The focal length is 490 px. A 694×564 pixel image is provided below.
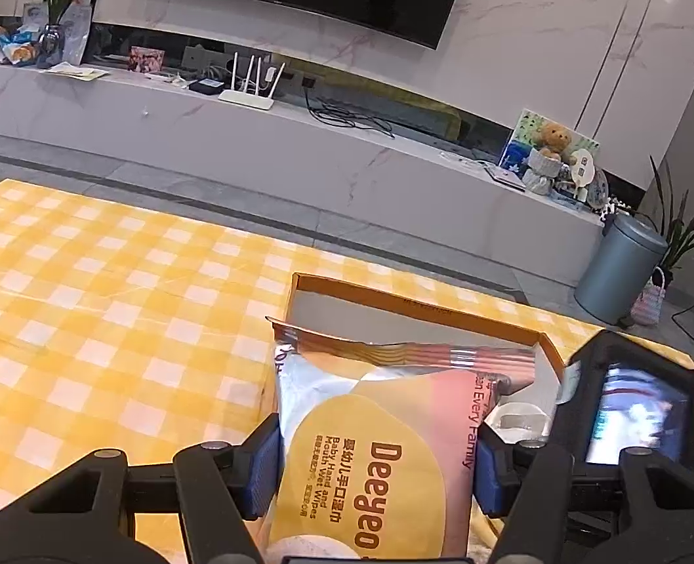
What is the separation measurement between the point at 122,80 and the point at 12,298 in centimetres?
151.7

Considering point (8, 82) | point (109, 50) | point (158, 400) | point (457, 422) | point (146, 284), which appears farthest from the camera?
point (109, 50)

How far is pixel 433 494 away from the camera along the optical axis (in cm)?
11.2

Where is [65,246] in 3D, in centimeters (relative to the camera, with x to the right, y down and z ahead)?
(-31.1, -4.2, 47.7)

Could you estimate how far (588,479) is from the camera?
85mm

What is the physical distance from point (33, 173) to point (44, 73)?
0.444 meters

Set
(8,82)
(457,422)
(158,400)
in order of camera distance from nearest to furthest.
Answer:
(457,422) < (158,400) < (8,82)

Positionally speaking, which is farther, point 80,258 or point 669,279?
point 669,279

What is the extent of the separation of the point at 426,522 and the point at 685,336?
7.857 ft

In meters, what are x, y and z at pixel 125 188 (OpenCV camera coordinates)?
(-0.743, -0.318, 1.511)

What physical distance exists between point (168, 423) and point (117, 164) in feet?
5.270

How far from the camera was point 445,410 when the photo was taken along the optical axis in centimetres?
12.2

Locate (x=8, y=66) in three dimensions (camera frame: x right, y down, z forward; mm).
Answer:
(-1374, -881, 1485)

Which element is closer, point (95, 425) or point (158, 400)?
point (95, 425)

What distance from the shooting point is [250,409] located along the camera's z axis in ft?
1.225

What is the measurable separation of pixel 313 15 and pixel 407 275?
57.02 inches

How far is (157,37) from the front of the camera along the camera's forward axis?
170.4 cm

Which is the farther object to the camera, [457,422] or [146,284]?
[146,284]

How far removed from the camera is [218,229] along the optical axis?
1.990ft

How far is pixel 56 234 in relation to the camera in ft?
1.615

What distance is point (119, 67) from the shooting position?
1.732 metres

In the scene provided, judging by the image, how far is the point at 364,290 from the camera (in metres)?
0.358

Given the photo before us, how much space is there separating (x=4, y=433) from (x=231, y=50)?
5.836ft
